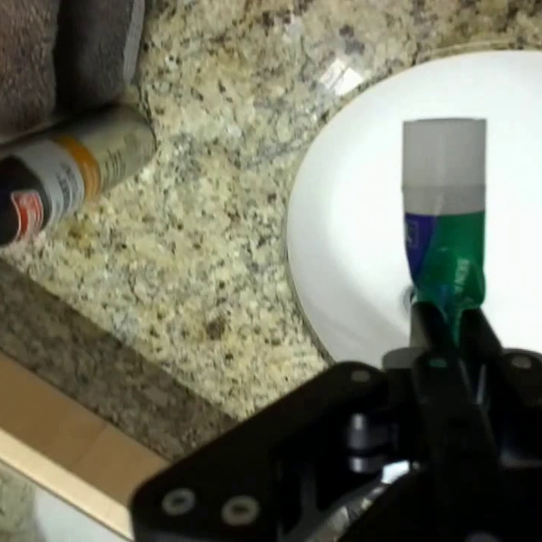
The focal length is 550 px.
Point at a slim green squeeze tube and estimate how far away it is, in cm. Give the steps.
Pixel: (444, 141)
Endpoints: (405, 230), (484, 230)
Size in pixels = 484 - 405 = 79 px
Physical size ≈ 2.3 cm
Distance = focal length * physical size / size in pixels = 550 * 2.3 / 79 = 16.0 cm
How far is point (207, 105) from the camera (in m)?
0.401
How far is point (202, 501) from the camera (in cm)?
8.4
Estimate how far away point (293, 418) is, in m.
0.104
